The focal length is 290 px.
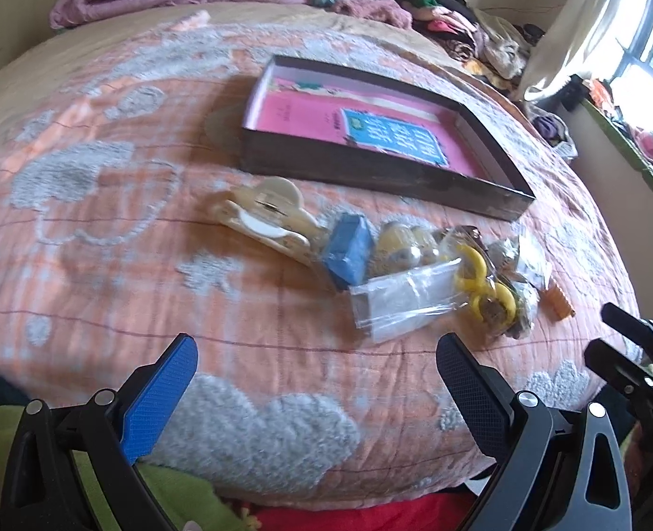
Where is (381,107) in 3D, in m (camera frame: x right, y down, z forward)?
(0.077, -0.217, 0.356)

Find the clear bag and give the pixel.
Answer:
[403,299]

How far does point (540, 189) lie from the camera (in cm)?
35.5

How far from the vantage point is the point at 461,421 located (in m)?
0.165

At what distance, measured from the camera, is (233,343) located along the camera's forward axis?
6.09 inches

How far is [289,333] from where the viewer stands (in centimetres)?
16.6

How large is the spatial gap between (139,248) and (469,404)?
200mm

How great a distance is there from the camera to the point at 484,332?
19.9cm

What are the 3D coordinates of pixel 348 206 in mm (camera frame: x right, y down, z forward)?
(17, -46, 224)

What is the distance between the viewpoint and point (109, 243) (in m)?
0.160

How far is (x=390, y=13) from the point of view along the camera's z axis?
103.8 centimetres

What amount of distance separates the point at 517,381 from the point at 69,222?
375 mm

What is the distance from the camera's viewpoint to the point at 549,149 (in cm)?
51.6

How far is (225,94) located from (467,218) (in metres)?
0.305

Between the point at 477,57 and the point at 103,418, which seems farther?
the point at 477,57

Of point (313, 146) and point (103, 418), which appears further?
point (313, 146)

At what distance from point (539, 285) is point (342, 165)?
0.694ft

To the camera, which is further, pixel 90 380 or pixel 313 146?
pixel 313 146
